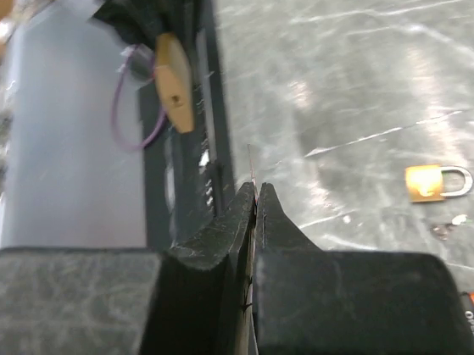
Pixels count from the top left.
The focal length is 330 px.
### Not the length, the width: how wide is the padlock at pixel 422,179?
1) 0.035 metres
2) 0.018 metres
1

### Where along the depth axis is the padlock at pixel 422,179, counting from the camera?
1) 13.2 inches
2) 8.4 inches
1

